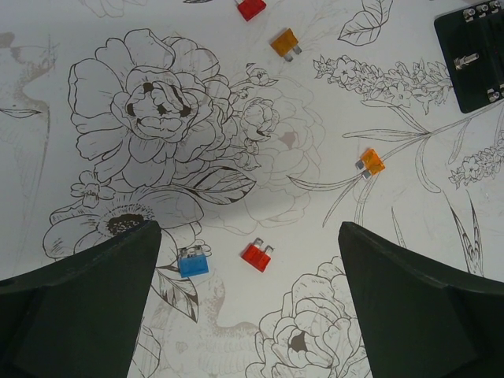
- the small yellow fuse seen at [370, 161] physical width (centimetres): 1.8
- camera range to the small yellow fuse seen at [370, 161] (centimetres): 24.7
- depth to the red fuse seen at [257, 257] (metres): 0.224
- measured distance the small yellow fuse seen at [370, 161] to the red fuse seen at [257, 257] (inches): 4.7
